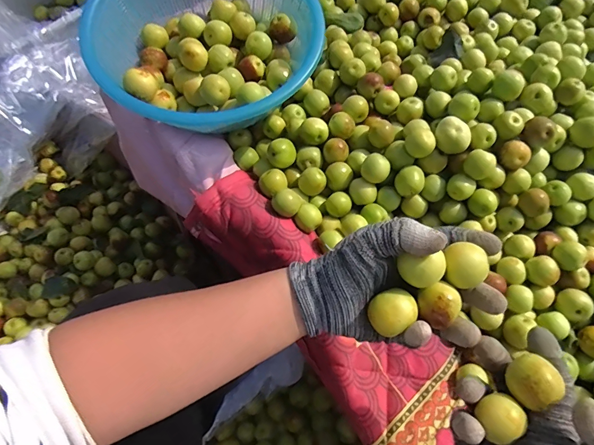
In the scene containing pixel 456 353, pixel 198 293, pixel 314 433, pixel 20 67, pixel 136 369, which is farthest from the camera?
pixel 20 67

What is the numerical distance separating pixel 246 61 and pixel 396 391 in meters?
0.425

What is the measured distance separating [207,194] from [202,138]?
0.314ft

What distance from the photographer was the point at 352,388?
39.6 cm

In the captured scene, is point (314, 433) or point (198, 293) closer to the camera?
point (198, 293)

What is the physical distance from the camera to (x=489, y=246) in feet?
0.948

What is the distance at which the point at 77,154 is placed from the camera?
2.630 feet

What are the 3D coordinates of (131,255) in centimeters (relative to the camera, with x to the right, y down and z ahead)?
(-32.8, 6.5, 77.0)

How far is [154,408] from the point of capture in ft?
0.930

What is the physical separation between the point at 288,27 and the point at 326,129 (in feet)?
0.483

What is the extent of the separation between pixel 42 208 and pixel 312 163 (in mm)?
662

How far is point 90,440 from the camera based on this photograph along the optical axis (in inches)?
11.25

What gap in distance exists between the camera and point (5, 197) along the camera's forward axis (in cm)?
76.5

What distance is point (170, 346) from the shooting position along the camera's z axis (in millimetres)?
274

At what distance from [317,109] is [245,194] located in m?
0.155

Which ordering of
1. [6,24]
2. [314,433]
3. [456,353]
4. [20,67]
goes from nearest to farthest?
1. [456,353]
2. [314,433]
3. [20,67]
4. [6,24]

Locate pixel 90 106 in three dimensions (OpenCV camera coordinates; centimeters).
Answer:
(-40.0, -22.6, 75.5)

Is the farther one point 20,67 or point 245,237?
point 20,67

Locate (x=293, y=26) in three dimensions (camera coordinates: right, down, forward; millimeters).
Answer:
(-4, -256, 497)

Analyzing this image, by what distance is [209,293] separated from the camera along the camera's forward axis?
0.993ft

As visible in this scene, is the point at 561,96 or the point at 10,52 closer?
the point at 561,96

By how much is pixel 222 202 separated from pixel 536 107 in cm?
40.1

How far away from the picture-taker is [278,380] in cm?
55.8
